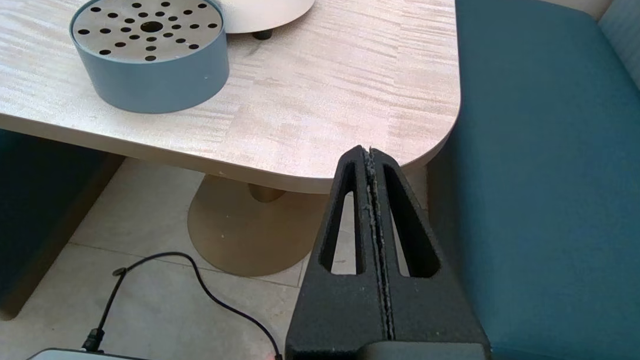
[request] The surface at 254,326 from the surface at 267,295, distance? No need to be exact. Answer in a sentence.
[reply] The real-world distance between the surface at 254,326 and the surface at 267,295 is approximately 3 inches.
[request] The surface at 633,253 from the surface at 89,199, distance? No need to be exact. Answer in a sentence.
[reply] The real-world distance between the surface at 633,253 and the surface at 89,199 is approximately 45 inches.
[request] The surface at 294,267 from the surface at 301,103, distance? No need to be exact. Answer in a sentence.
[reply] The real-world distance between the surface at 294,267 and the surface at 301,103 is approximately 27 inches.
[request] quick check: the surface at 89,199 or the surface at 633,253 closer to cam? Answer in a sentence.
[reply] The surface at 89,199 and the surface at 633,253 differ in depth, and the closer of them is the surface at 633,253.
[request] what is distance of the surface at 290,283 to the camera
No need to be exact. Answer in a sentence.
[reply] From where the picture was taken, the surface at 290,283 is about 36 inches away.
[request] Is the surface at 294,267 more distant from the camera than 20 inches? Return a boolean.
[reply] True
